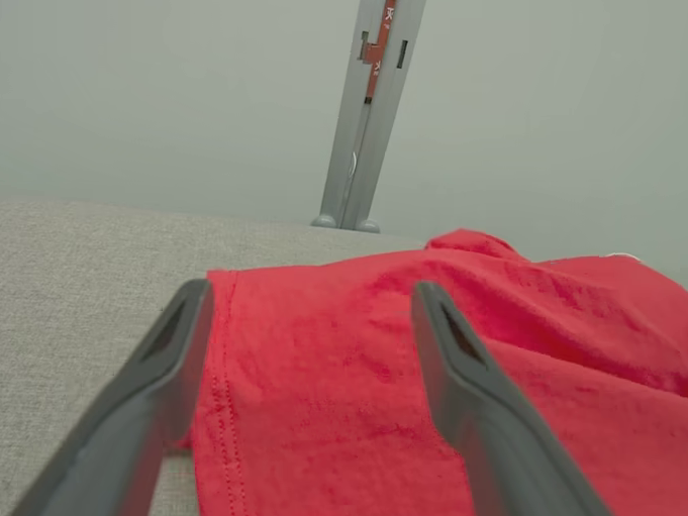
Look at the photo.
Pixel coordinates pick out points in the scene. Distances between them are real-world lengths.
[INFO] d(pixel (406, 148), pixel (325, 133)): 12 centimetres
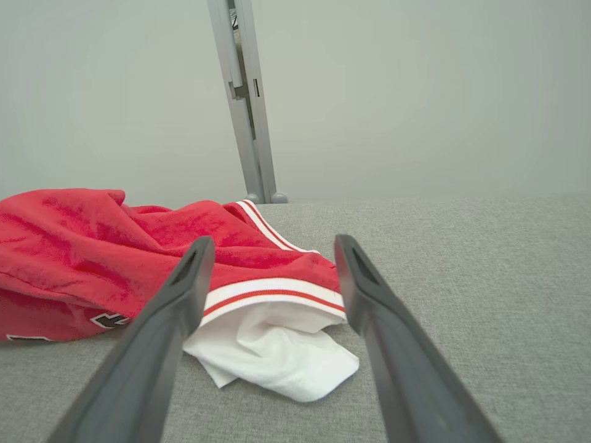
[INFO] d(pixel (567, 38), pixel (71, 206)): 78 centimetres
